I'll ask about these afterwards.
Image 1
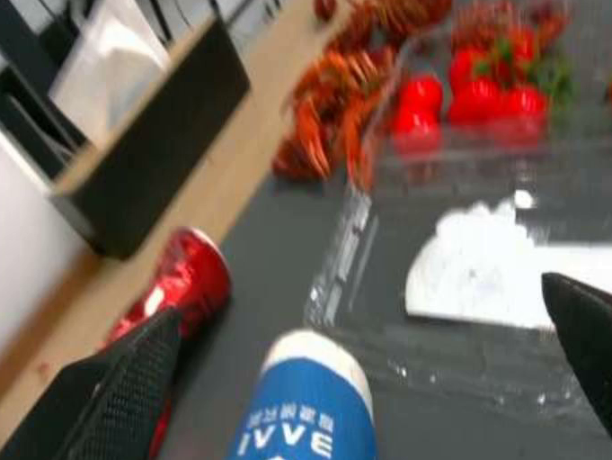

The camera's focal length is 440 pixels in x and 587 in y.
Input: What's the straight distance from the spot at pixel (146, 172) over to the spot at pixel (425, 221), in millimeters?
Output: It's about 316 millimeters.
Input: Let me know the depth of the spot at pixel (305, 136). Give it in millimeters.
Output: About 339 millimeters.
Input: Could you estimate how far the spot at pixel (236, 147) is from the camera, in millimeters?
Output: That's 436 millimeters.
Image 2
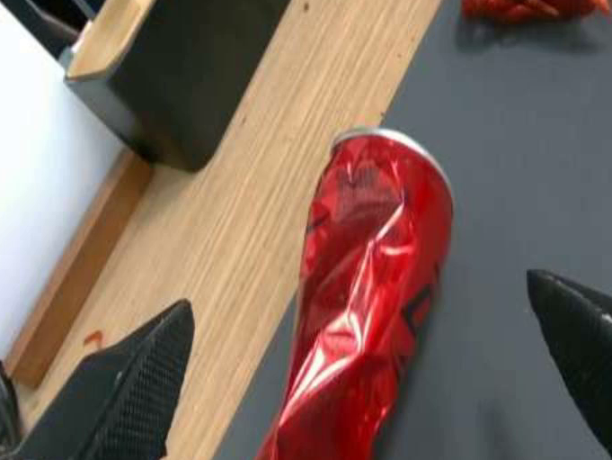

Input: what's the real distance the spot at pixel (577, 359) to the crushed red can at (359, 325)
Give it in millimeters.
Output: approx 64 millimeters
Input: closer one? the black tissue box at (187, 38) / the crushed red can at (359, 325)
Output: Should be the crushed red can.
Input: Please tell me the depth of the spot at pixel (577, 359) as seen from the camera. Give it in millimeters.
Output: 101 millimeters, roughly.
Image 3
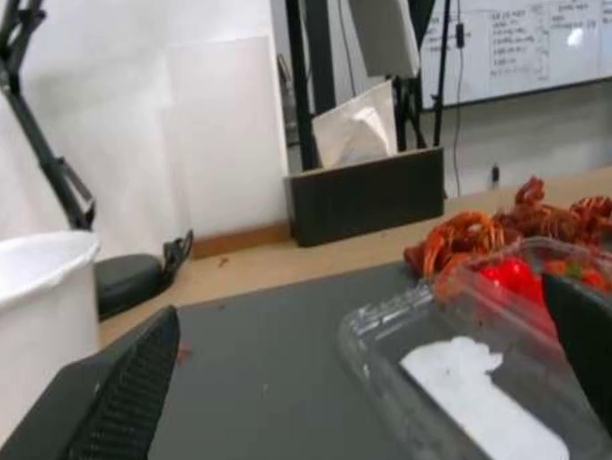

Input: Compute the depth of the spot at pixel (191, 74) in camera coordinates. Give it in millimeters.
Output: The depth is 637 millimeters.
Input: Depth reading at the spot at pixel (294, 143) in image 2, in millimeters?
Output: Roughly 286 millimeters from the viewpoint.
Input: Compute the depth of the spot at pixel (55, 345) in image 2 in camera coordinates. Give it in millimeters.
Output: Maybe 344 millimeters.
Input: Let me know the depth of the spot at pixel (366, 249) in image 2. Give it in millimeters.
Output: The spot at pixel (366, 249) in image 2 sits about 156 millimeters away.
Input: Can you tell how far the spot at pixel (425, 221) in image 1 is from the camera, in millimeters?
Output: Estimated at 248 millimeters.
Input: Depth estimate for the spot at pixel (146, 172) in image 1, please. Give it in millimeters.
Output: It's roughly 460 millimeters from the lens.
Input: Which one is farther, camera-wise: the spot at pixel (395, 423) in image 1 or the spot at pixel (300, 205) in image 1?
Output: That's the spot at pixel (300, 205) in image 1.
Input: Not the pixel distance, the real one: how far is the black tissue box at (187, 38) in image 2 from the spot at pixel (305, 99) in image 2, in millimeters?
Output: Close to 88 millimeters.
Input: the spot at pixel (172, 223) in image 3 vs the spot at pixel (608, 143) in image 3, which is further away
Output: Probably the spot at pixel (608, 143) in image 3.
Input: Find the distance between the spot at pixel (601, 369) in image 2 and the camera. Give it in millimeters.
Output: Around 92 millimeters.
